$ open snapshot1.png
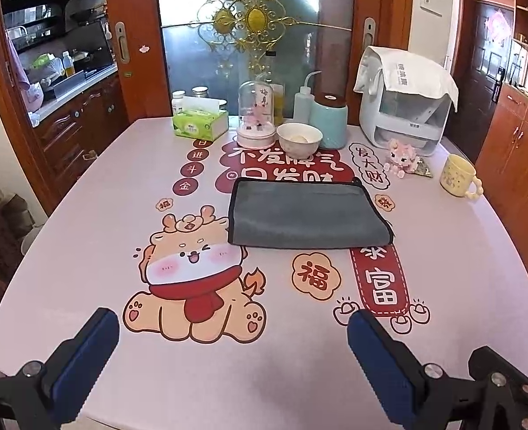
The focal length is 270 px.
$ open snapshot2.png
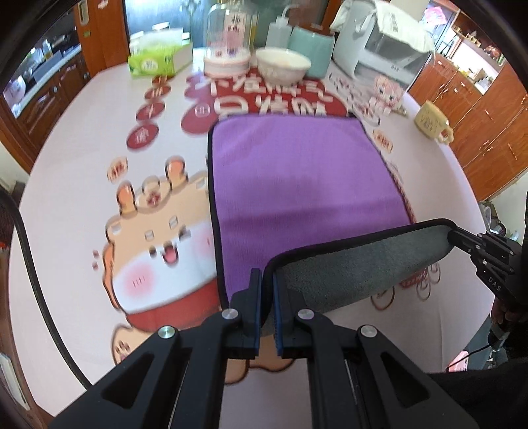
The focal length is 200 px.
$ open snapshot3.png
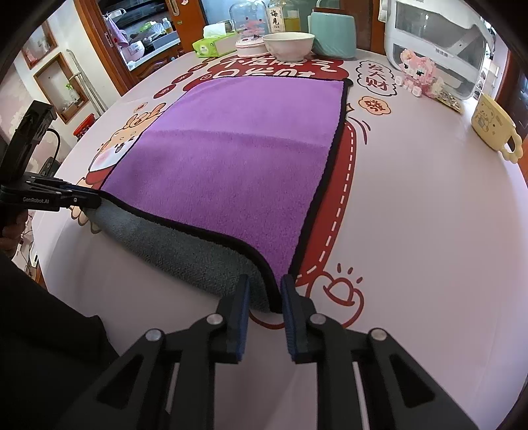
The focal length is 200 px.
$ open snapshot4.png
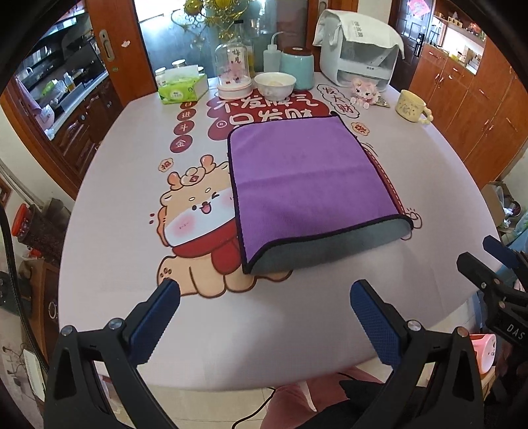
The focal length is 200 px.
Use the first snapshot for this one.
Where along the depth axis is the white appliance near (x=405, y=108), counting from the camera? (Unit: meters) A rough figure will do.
Approx. 0.67 m.

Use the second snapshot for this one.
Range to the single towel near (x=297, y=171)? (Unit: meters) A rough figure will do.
Approx. 0.26 m.

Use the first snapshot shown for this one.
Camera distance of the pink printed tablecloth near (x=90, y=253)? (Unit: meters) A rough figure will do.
Approx. 0.42 m.

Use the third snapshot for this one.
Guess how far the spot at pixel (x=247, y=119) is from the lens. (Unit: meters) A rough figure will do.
Approx. 0.22 m.

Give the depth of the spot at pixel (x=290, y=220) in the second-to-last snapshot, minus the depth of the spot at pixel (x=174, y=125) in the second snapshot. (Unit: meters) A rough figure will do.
-0.11 m.

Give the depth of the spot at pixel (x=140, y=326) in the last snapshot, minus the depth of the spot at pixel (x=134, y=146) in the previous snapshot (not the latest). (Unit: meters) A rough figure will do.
-0.18 m.

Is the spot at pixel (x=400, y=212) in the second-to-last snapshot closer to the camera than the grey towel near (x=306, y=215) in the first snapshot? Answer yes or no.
Yes.

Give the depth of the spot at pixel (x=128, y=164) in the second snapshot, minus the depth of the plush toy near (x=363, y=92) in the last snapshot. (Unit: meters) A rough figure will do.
-0.22 m.

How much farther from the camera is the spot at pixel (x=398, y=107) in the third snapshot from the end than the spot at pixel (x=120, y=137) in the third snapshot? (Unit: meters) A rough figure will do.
0.09 m.

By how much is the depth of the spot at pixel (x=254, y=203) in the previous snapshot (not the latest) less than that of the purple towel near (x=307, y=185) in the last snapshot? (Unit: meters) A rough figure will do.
0.17 m.

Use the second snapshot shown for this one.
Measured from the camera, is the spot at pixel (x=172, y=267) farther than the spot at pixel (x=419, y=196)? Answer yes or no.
No.

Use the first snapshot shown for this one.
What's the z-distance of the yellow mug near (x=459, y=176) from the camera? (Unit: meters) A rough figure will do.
Approx. 0.57 m.

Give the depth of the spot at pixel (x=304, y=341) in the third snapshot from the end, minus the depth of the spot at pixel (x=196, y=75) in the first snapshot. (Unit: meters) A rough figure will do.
-0.74 m.

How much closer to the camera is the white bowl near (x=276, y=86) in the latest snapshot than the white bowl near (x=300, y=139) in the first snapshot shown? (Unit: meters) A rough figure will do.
0.24 m.

